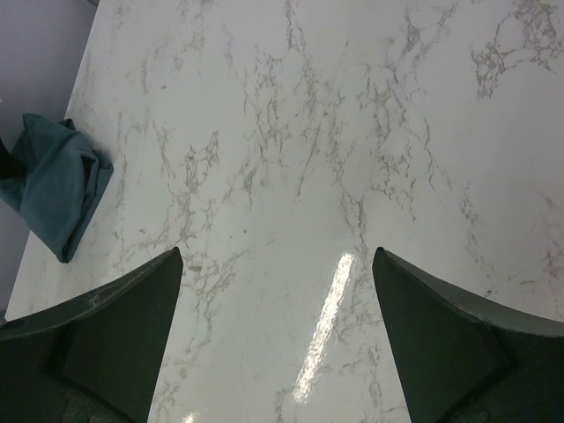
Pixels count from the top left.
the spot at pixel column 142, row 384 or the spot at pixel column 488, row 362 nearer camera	The spot at pixel column 488, row 362.
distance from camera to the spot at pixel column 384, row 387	31.4 cm.
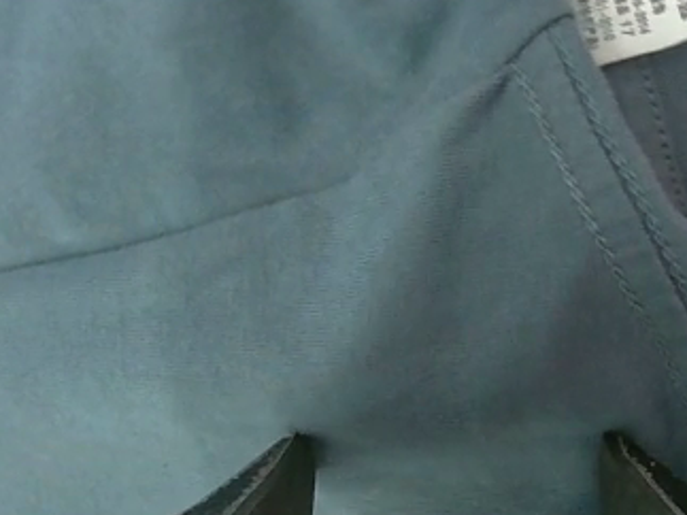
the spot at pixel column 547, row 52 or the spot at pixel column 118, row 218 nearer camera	The spot at pixel column 547, row 52.
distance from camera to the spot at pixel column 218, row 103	15.3 cm.
